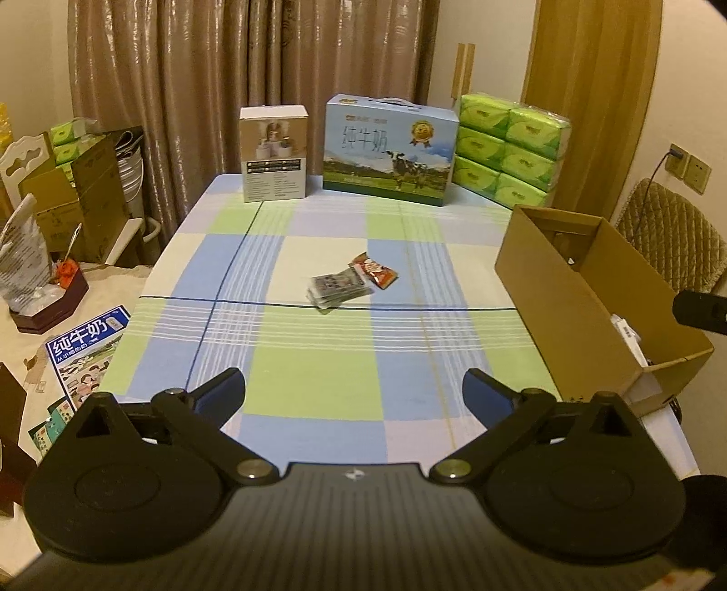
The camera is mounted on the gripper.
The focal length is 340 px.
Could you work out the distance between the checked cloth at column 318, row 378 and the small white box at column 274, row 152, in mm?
467 millimetres

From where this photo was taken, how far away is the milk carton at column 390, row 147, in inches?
26.6 inches

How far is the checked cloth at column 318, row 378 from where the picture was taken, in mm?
383 millimetres

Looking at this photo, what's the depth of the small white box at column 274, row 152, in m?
0.633 metres

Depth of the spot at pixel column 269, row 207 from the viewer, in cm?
67.7 centimetres

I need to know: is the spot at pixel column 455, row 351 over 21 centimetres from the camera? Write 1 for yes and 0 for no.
1

